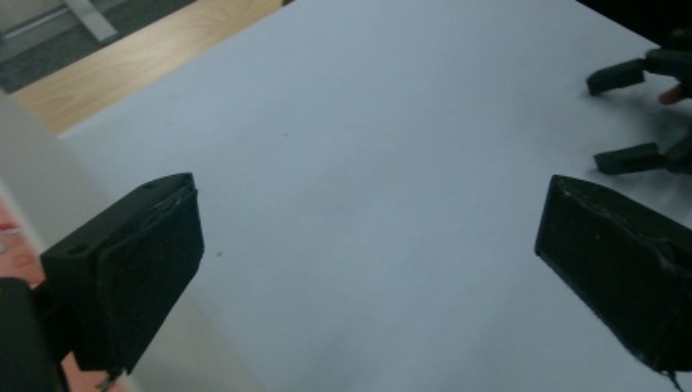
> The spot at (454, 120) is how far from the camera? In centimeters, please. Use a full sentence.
The range from the camera to the spot at (454, 120) is 31.8 cm.
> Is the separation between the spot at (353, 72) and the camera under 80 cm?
yes
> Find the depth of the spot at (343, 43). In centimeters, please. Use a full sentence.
The z-distance from the camera to the spot at (343, 43) is 35.5 cm.
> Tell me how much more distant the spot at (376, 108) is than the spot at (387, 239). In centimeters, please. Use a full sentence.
The additional distance from the camera to the spot at (376, 108), beyond the spot at (387, 239), is 5.4 cm.
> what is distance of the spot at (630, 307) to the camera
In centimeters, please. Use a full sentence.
The spot at (630, 307) appears at a camera distance of 6.8 cm.
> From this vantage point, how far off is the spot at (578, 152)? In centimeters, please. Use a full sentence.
The estimated depth of the spot at (578, 152) from the camera is 31.0 cm.
